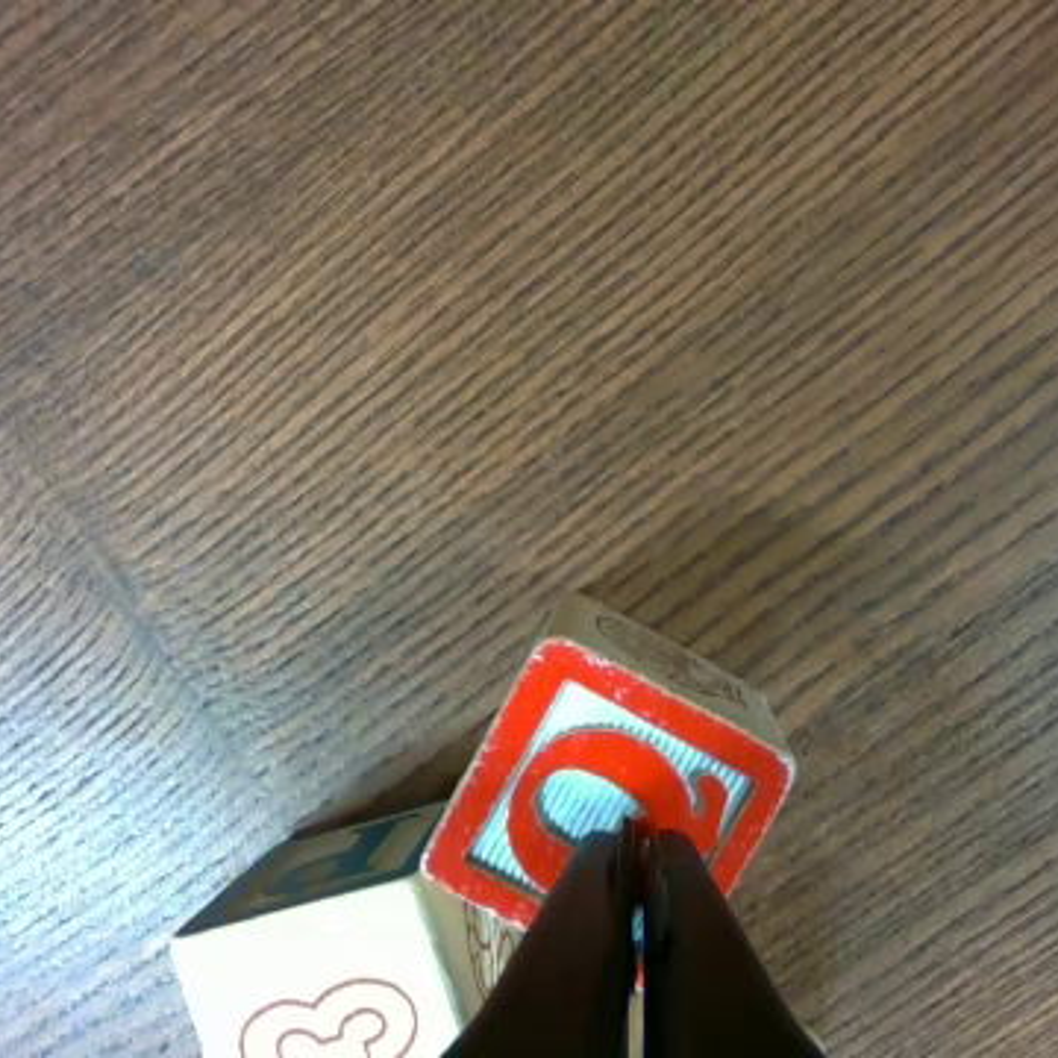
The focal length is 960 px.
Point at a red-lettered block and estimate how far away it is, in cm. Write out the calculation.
Location: (633, 733)
Endpoints: (493, 729), (743, 866)
Size in pixels = √((743 - 493)² + (866 - 729)²) = 285 px
Physical size ≈ 2.9 cm
Distance = focal length × physical size / size in pixels = 960 × 2.9 / 285 = 9.8 cm
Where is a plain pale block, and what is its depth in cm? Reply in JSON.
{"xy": [339, 959], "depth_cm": 10.1}
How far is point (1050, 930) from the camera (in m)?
0.128
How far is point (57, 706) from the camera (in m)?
0.132
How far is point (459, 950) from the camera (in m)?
0.105
